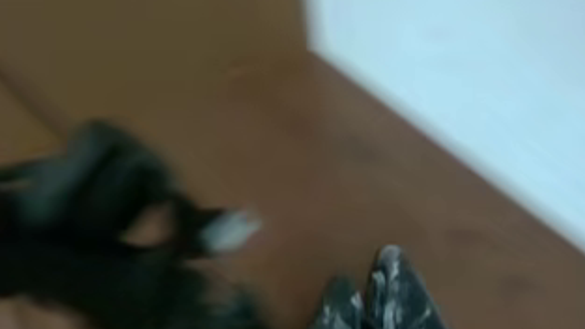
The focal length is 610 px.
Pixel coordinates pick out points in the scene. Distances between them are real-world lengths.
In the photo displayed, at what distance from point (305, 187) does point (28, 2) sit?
46.9cm

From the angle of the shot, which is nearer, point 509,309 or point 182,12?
point 509,309

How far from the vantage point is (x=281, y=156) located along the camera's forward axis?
2.932 ft

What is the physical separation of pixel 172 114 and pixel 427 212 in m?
0.46

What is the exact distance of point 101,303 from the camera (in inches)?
16.88

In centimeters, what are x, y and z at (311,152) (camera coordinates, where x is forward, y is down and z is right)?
(88.9, -1.9, 2.9)

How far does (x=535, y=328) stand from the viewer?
0.61m

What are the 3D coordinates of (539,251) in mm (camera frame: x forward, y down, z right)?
(690, 102, 289)

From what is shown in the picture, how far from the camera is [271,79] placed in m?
1.06

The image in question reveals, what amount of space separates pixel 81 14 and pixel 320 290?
0.55m

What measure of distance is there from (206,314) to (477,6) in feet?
1.50

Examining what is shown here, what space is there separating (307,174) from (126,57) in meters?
0.36

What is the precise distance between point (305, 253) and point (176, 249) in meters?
0.29

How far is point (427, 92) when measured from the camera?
2.755 feet

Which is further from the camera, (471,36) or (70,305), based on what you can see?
(471,36)

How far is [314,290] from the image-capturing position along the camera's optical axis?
694 millimetres

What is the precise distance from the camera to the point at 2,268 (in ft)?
1.24

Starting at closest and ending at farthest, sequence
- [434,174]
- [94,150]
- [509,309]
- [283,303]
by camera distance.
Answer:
[94,150] < [509,309] < [283,303] < [434,174]

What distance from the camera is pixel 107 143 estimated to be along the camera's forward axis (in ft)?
1.32

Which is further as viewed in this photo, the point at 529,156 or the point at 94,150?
the point at 529,156

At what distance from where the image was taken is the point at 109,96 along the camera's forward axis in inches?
39.89

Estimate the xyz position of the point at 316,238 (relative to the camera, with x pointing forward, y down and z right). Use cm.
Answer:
(75.6, 9.0, 3.2)

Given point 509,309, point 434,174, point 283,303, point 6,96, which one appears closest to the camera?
point 509,309
